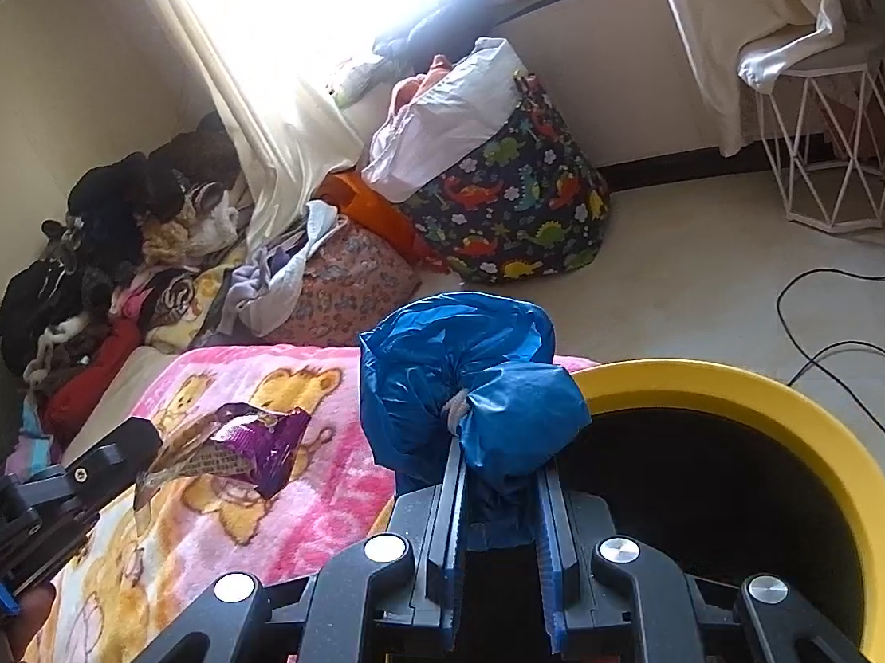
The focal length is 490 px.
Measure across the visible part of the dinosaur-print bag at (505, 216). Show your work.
Physical size ≈ 49.1 cm
Opposite edges: (455, 270), (575, 143)
Size in pixels = √((575 - 455)² + (270 - 143)²) = 175 px
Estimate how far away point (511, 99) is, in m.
1.076
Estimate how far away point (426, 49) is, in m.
1.277
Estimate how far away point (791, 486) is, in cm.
21.0
